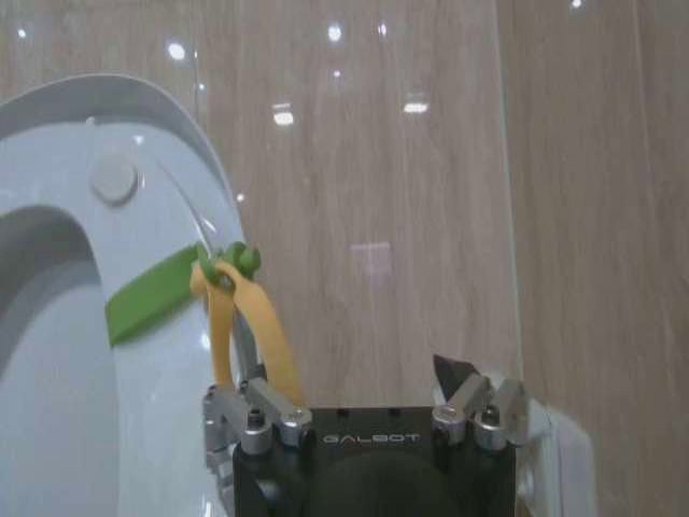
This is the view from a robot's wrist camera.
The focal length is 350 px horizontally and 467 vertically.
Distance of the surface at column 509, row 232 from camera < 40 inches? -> yep
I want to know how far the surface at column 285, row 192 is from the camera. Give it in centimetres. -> 52.7 centimetres
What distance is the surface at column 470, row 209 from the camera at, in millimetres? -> 508 millimetres
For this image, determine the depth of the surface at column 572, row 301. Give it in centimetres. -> 41.7 centimetres
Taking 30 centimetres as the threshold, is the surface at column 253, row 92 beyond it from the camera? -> yep
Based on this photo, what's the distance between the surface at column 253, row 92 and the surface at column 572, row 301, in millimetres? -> 501 millimetres
